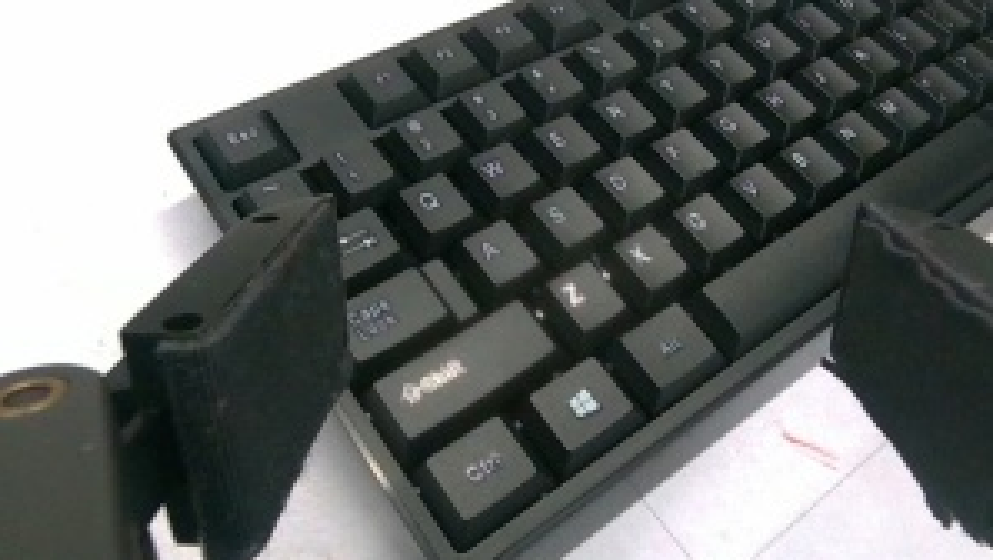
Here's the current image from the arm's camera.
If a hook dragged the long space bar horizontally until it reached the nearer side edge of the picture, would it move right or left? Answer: right
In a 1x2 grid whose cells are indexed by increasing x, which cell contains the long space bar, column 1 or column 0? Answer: column 1
